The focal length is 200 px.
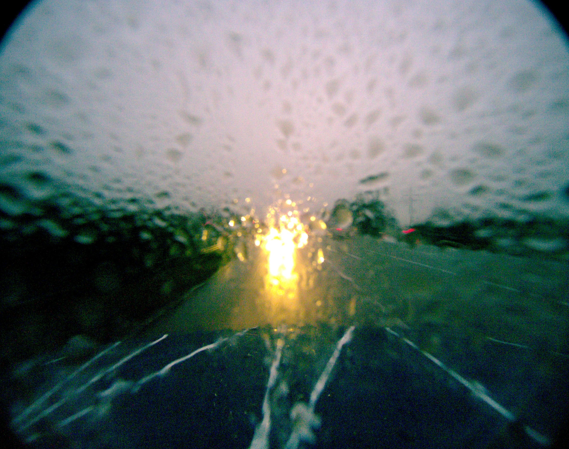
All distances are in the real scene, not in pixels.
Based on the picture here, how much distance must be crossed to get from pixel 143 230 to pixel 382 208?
57.1 m

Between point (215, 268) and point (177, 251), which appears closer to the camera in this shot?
point (215, 268)

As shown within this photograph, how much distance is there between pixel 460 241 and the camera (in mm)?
26972

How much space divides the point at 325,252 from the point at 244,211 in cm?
2823

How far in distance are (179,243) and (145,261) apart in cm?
393

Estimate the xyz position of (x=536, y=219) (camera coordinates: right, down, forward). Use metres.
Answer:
(30.01, -0.83, 23.89)

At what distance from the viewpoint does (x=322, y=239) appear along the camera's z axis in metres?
22.3

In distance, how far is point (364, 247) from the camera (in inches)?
566

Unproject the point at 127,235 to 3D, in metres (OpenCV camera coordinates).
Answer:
(-6.94, 0.39, 8.79)

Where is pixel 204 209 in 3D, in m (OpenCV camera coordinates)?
(-8.18, -1.72, 20.25)

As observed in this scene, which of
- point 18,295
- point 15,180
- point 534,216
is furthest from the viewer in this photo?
point 534,216

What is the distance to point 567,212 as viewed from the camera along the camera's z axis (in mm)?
22202

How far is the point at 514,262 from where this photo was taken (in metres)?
8.05

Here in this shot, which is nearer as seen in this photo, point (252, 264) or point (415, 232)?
point (252, 264)

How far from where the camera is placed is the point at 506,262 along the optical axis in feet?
26.5

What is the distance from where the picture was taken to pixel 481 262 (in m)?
8.04

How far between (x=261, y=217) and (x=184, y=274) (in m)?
31.8

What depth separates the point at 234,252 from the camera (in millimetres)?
11887

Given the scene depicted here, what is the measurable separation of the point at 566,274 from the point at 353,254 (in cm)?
695

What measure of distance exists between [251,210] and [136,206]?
90.2 ft

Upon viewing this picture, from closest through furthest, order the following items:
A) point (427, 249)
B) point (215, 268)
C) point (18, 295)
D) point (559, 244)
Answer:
point (18, 295) < point (215, 268) < point (427, 249) < point (559, 244)

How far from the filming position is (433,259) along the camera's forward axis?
352 inches

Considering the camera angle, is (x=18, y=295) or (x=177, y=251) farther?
(x=177, y=251)
